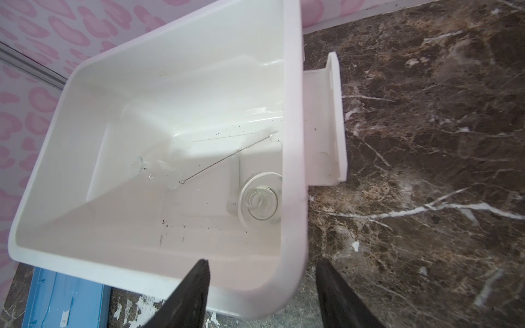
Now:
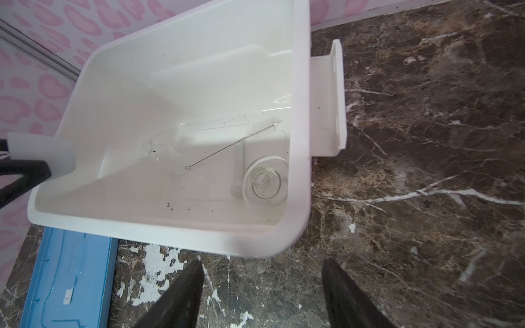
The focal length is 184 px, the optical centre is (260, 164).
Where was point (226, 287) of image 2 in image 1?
hidden
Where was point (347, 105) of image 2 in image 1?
[346, 113]
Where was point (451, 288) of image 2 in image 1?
[465, 313]
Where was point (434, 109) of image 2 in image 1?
[440, 116]
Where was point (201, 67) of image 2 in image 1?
[190, 79]
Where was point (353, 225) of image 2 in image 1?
[356, 243]
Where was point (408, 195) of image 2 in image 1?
[415, 210]
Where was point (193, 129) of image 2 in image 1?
[187, 141]
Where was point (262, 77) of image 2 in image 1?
[254, 87]
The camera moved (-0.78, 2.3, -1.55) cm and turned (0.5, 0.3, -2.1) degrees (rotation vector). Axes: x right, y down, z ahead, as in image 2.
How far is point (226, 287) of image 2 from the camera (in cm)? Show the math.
In image 1: hidden, so can't triangulate
Depth by eye ≈ 28.0 cm
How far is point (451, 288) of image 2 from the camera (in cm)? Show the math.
In image 1: (465, 313)
Lens distortion: small, but non-square pixels can throw off triangulation
Depth by eye ≈ 19.8 cm
